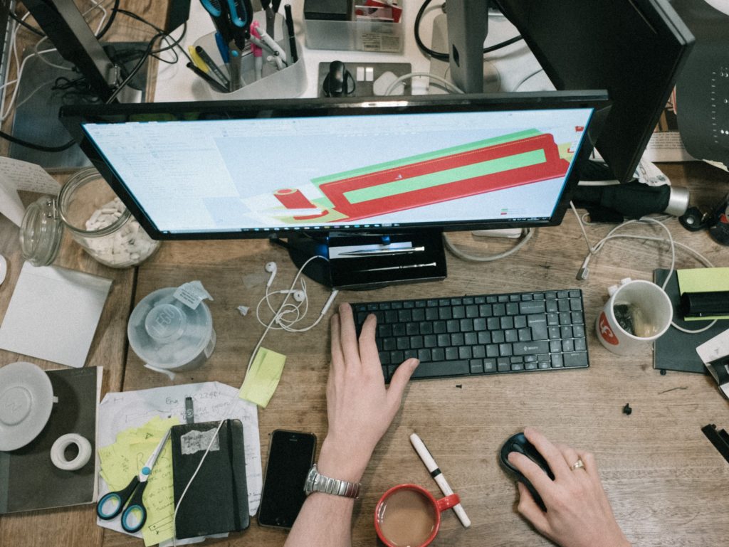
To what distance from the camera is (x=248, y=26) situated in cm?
89

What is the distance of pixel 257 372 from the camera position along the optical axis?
2.86 ft

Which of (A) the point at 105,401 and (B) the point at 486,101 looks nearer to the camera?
(B) the point at 486,101

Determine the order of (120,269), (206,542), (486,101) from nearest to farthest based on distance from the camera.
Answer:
(486,101)
(206,542)
(120,269)

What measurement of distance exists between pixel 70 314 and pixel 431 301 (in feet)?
1.96

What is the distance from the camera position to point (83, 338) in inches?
35.0

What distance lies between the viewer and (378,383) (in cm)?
84

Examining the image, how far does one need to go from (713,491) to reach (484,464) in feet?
1.11

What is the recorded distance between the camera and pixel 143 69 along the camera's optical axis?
1.07 m

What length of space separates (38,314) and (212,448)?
0.37 metres

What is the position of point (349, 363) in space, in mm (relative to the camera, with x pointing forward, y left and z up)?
(846, 23, -141)

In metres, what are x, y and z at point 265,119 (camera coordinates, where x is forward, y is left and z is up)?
(0.61, 0.11, 0.17)

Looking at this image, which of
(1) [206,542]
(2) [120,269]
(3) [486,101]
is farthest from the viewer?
(2) [120,269]

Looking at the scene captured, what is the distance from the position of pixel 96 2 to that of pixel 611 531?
1.34 m

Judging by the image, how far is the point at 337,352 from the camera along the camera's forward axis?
0.86 metres

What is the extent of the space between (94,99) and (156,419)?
63 cm

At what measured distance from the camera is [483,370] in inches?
34.2

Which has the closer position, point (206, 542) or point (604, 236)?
point (206, 542)

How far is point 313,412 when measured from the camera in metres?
0.85

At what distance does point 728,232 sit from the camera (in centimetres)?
93

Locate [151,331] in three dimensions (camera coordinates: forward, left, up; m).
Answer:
(0.83, 0.32, -0.09)

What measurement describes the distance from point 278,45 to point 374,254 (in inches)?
16.1

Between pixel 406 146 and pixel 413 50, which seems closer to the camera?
pixel 406 146
